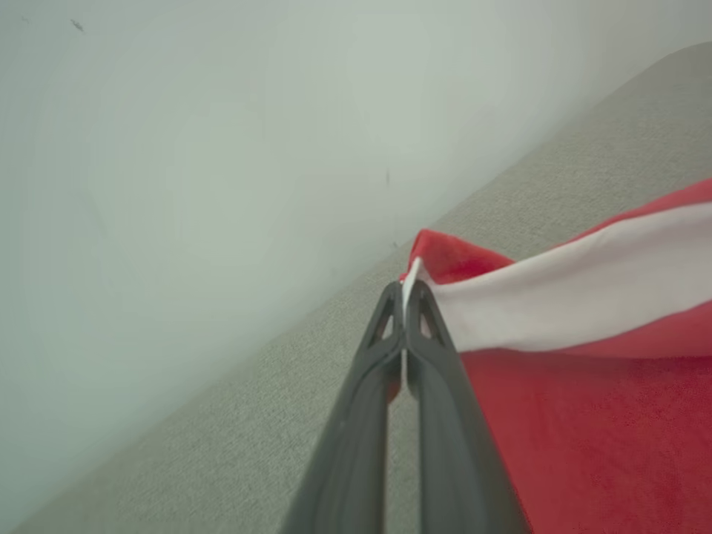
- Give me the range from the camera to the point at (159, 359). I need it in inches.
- 17.3 in.
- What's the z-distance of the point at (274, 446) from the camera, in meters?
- 0.216 m.
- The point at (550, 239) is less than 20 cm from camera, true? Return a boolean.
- False
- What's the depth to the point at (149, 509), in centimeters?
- 21.9 cm.
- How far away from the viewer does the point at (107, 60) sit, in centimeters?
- 32.9 cm.
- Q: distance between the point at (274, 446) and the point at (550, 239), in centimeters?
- 24.0 cm.
